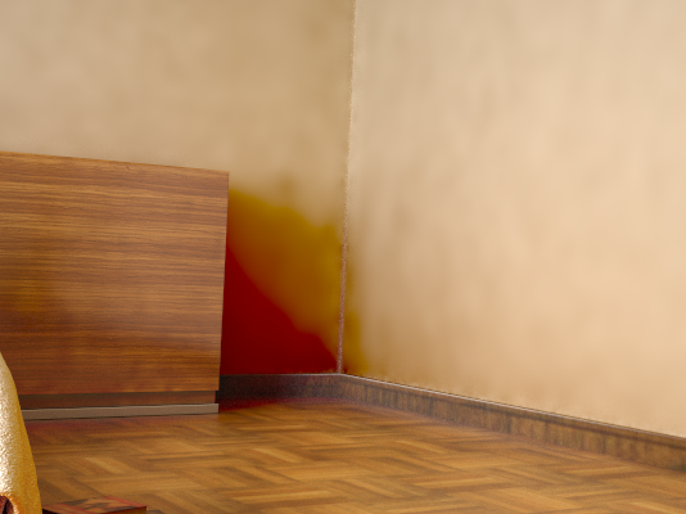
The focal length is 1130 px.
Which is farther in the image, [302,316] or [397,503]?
[302,316]

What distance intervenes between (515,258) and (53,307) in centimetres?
162

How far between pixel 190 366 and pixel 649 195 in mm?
1748

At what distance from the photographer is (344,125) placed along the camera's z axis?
5.01 metres

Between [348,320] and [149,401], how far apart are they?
114 cm

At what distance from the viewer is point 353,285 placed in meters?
4.94

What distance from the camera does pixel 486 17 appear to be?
423cm

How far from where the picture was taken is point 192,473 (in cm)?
301

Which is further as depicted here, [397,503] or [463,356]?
[463,356]

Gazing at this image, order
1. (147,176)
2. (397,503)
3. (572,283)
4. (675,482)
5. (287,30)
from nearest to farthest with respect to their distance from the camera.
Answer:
(397,503), (675,482), (572,283), (147,176), (287,30)

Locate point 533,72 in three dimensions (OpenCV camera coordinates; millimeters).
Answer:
(677, -654, 3984)

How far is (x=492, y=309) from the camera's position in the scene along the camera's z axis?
4.13 meters

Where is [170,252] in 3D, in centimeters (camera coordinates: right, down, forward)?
(-62, -2, 412)

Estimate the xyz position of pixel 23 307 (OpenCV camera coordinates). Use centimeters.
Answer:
(-107, 17, 385)

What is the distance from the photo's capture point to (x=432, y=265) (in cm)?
446

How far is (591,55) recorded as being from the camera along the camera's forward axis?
374 centimetres

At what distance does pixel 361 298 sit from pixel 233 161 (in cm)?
81

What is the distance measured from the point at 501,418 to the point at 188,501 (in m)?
1.68

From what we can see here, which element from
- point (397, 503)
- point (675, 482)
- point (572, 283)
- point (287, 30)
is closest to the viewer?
point (397, 503)

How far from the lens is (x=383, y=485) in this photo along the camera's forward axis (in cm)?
295

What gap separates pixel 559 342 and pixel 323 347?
4.62 feet

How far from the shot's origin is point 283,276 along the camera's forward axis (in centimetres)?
486

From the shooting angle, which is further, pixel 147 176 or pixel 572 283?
pixel 147 176
